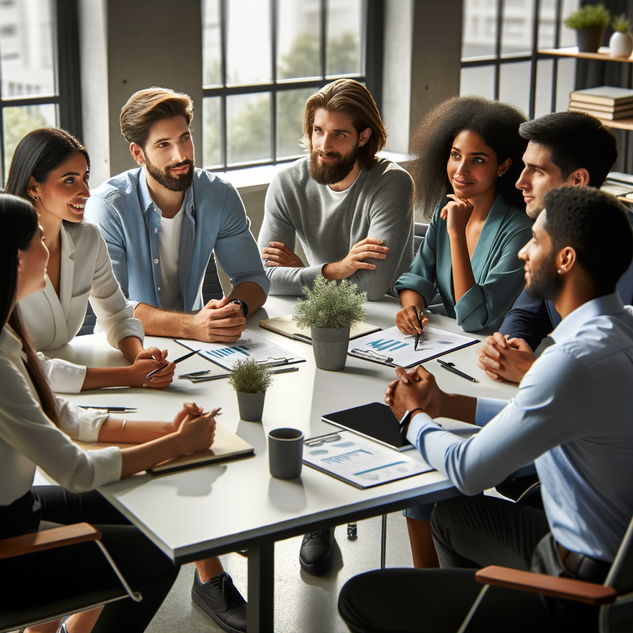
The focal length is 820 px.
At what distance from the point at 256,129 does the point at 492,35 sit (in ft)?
6.69

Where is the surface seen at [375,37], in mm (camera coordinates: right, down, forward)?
(377, -1785, 5250)

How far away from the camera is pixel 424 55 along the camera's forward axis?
521 centimetres

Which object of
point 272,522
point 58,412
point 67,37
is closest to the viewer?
point 272,522

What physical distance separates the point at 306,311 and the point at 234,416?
1.32ft

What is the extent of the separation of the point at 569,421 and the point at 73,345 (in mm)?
1546

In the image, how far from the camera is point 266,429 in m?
1.89

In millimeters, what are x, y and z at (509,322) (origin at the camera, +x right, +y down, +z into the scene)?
(579, 18, 2459)

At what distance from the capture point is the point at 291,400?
205cm

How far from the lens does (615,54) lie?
5387mm

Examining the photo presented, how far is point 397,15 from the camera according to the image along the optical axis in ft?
16.9

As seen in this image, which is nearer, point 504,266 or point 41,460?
point 41,460

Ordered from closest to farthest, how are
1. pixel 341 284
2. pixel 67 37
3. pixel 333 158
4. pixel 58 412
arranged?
pixel 58 412
pixel 341 284
pixel 333 158
pixel 67 37

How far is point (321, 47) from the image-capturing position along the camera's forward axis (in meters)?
5.11

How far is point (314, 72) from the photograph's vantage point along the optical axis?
16.9ft

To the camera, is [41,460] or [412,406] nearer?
[41,460]

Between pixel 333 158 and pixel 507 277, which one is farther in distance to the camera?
pixel 333 158

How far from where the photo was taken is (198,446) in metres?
1.73

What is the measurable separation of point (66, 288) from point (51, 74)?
205 centimetres

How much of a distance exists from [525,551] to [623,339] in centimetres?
57

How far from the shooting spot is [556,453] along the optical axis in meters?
1.56

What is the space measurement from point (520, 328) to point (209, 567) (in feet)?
3.82

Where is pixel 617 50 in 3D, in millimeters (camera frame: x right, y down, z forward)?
(1969, -1738, 5363)
